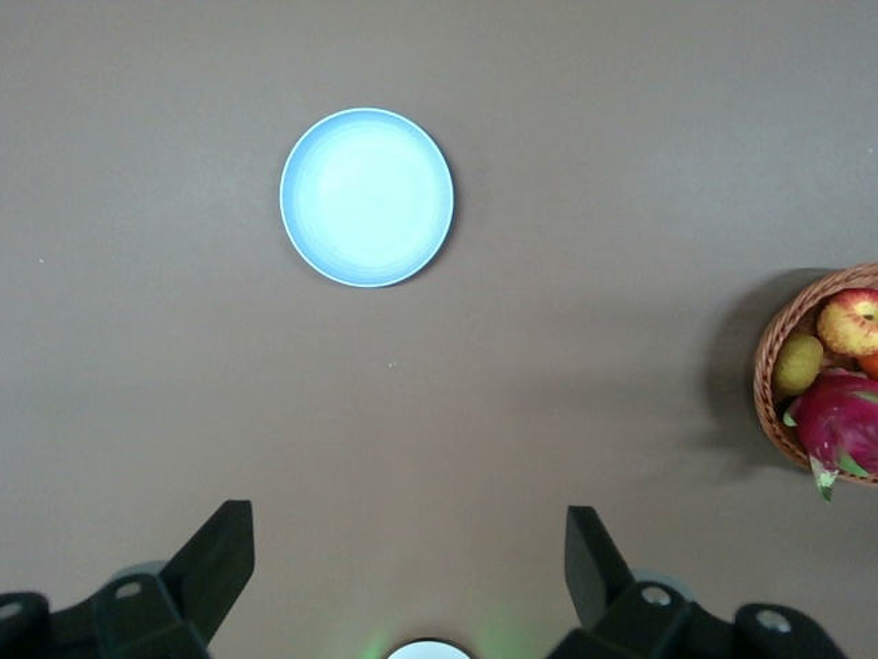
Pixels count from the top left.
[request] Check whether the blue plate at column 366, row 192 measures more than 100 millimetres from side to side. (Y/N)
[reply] Y
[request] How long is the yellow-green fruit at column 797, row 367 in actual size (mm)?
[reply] 68 millimetres
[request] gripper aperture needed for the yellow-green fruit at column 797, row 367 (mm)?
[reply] 43 millimetres
